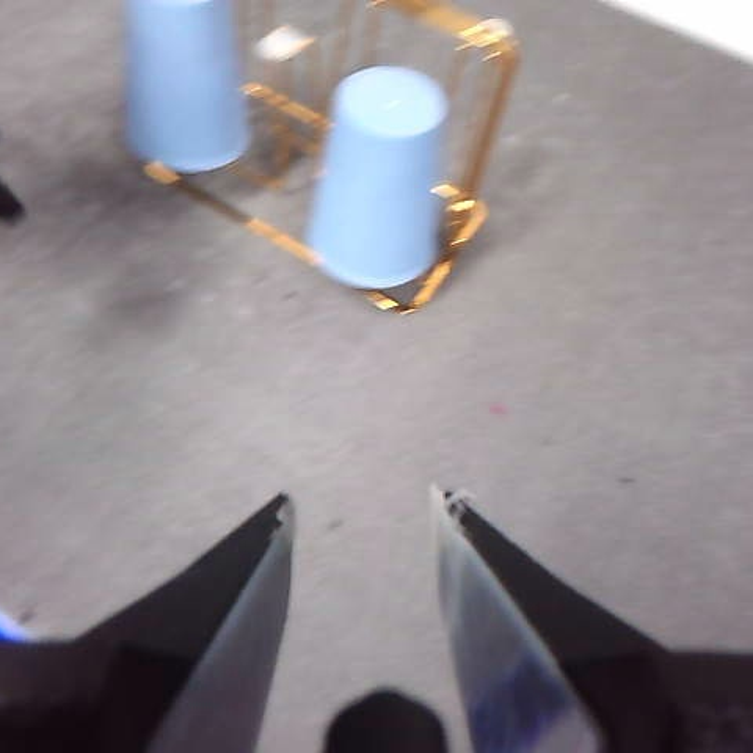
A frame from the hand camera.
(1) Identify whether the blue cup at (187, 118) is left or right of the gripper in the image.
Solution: Left.
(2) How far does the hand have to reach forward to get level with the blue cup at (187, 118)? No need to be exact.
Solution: 34 cm.
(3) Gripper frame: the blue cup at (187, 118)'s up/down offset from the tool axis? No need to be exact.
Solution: Up: 6 cm.
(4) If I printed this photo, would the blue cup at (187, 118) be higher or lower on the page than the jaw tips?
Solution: Higher.
